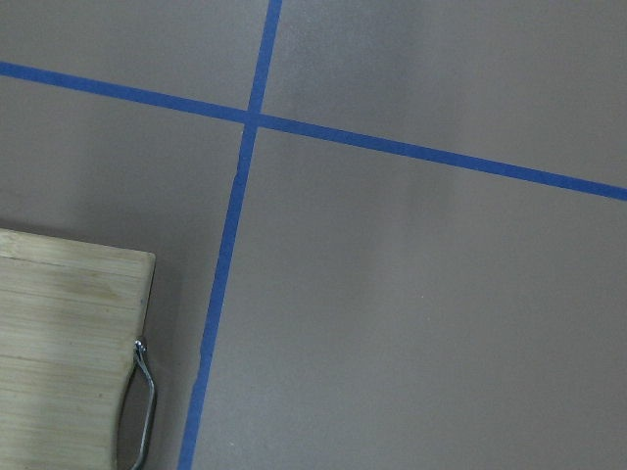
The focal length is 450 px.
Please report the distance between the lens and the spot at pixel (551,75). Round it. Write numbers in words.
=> thirty-seven centimetres
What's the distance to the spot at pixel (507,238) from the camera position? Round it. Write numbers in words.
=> thirty-six centimetres
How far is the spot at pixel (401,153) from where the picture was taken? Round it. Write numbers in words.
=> thirty-six centimetres
